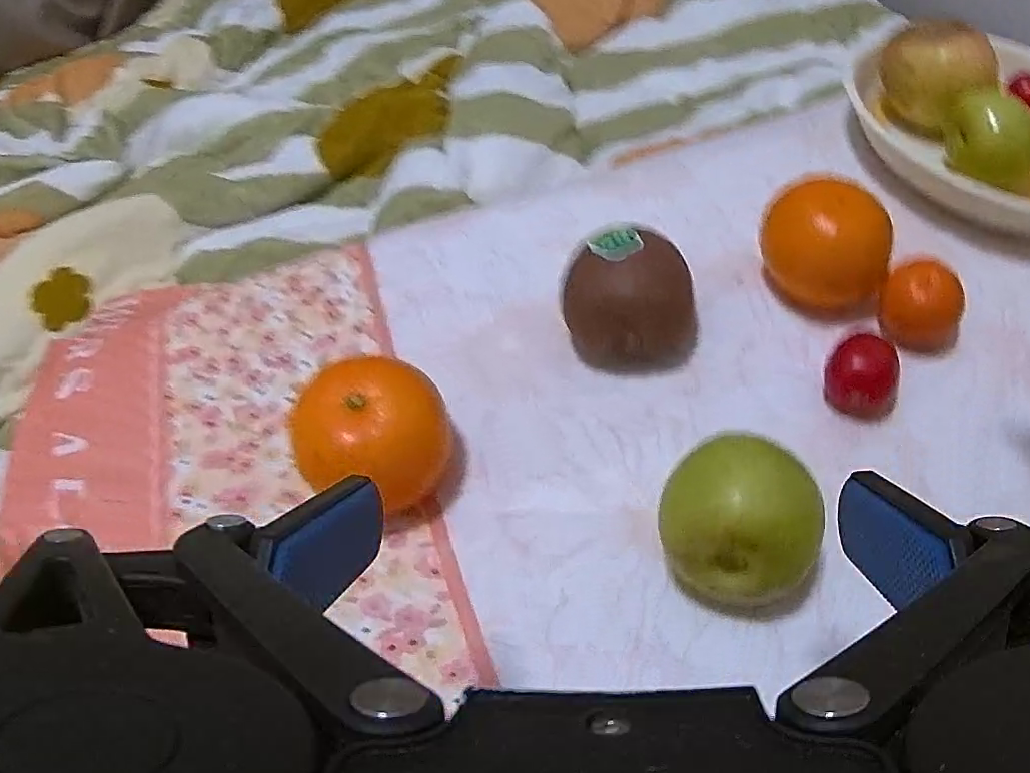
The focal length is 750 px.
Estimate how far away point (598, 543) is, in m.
0.248
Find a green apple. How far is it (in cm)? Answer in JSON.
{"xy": [741, 533], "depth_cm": 20.3}
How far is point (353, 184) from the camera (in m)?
0.700
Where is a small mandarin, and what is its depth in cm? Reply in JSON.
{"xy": [921, 304], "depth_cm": 28.7}
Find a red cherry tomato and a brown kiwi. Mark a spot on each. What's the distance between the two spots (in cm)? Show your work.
Red cherry tomato: pixel (861, 374), depth: about 26.8 cm
Brown kiwi: pixel (629, 297), depth: about 28.2 cm
Offset across the image: about 9.1 cm
Depth offset = 28.2 - 26.8 = 1.4 cm
Total distance = sqrt(offset across the image^2 + depth offset^2) = sqrt(9.1^2 + 1.4^2) = 9.2 cm
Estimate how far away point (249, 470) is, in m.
0.268
